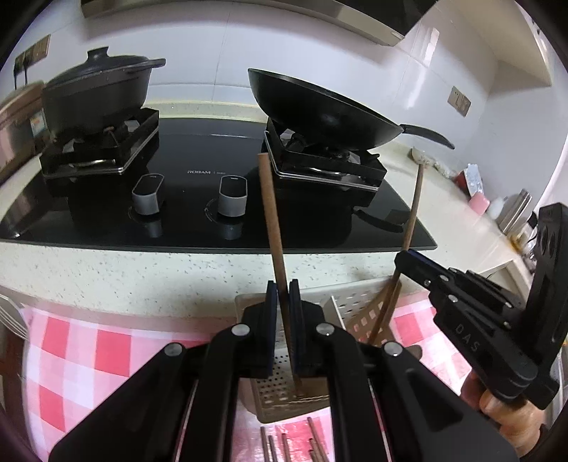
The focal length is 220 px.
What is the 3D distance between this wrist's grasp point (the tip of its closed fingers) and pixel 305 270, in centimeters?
10.4

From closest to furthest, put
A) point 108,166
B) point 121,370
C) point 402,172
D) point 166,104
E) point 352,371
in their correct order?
point 352,371
point 121,370
point 108,166
point 166,104
point 402,172

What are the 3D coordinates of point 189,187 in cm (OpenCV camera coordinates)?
(-13.0, -6.4, 27.8)

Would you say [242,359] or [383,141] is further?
[383,141]

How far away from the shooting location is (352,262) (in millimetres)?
257

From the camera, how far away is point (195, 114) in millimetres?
530

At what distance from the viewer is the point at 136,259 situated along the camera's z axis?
18.7cm

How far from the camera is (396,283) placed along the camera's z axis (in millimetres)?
177

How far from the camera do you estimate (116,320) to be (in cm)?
15.2

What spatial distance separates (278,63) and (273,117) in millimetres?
351

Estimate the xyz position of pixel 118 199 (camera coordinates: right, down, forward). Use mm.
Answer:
(-221, -46, 232)

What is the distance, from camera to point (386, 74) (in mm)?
543

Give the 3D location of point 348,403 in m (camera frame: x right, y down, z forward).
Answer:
(0.017, 0.045, 0.043)

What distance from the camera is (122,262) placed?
0.590 feet

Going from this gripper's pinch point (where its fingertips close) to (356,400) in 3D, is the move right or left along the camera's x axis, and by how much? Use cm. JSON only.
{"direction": "right", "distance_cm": 2.0}

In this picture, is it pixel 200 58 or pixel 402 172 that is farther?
pixel 402 172

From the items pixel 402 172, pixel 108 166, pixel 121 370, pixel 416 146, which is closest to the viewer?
pixel 121 370

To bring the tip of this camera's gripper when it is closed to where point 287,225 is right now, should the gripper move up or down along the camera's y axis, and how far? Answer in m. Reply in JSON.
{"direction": "up", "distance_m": 0.045}

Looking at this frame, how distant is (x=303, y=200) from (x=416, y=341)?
0.308m

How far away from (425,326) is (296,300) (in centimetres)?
36.5

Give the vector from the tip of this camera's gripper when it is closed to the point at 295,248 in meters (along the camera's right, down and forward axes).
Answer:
(0.014, -0.019, 0.116)

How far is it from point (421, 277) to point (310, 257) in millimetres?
130

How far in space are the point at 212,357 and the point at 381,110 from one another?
2.795ft

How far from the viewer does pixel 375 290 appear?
185mm

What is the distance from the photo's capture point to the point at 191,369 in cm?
6.1

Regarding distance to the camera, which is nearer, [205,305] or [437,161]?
[205,305]

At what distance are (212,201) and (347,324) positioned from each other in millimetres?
219
